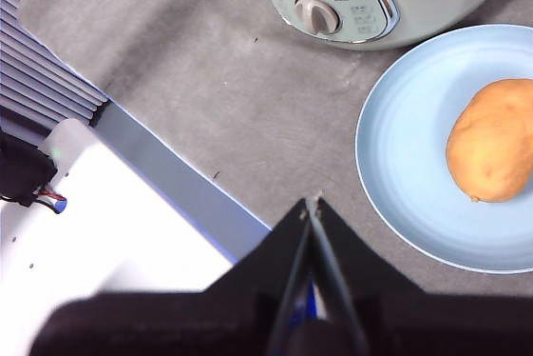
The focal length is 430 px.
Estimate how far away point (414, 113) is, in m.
0.376
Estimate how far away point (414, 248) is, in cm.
33.6
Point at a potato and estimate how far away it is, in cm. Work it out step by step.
Location: (497, 141)
Edges: (468, 195), (531, 79)
Apparent span = sqrt((531 - 468)^2 + (195 - 79)^2) = 132 px
True span ≈ 9.2 cm
Depth = focal length * true span / apparent span = 430 * 9.2 / 132 = 30.0 cm
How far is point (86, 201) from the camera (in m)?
0.490
